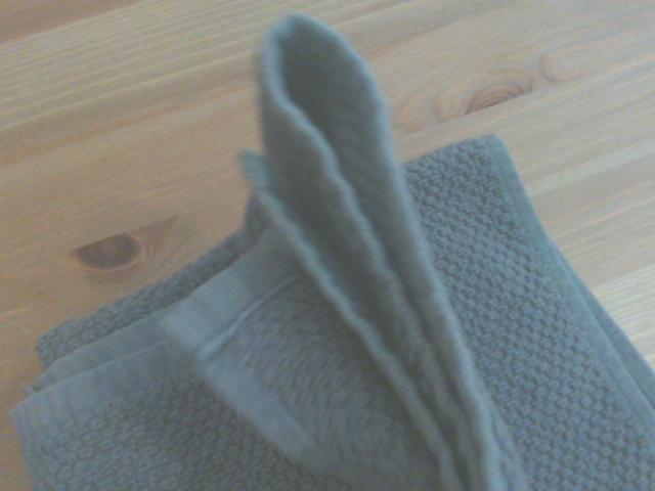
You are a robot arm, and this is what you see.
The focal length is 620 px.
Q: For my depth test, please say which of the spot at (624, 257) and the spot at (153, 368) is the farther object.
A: The spot at (624, 257)
